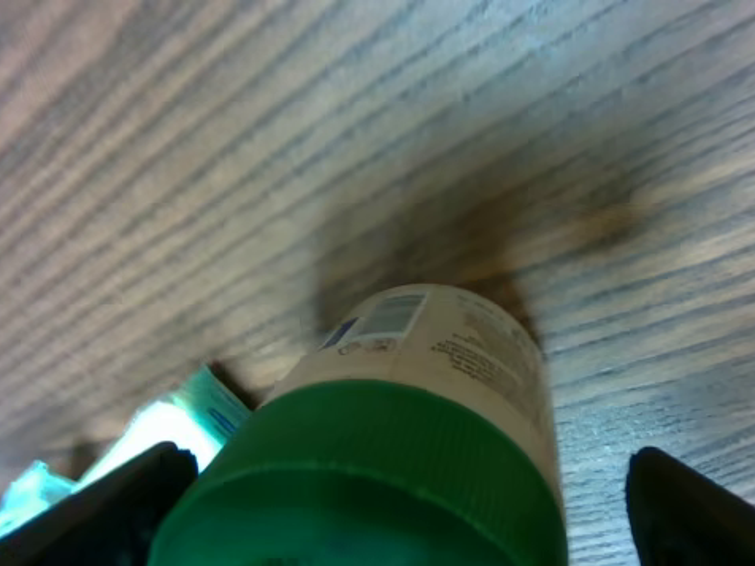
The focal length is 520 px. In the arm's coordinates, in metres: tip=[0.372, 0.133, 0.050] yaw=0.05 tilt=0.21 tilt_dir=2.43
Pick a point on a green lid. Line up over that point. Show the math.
Green lid: at (365, 478)
Spot straight below the gripper: (452, 347)
Error right in the image ~ -0.003 m
Error up in the image ~ 0.018 m (measured in the arm's xy plane; from this camera angle, the point appears below the landing spot)
Image right, in the arm's axes = (cos(yaw), sin(yaw)) = (cos(0.05), sin(0.05)) = (0.999, 0.050)
Image up, in the arm's axes = (-sin(yaw), cos(yaw)) = (-0.050, 0.999)
Move = error right * image right + error up * image up = -0.003 * (0.999, 0.050) + 0.018 * (-0.050, 0.999) = (-0.004, 0.018) m
New position = tip + move = (0.372, 0.133) + (-0.004, 0.018) = (0.368, 0.151) m
Distance to move = sqrt((-0.004)**2 + 0.018**2) = 0.018 m
Already lined up (within 0.02 m)? 0.018 < 0.02, so yes
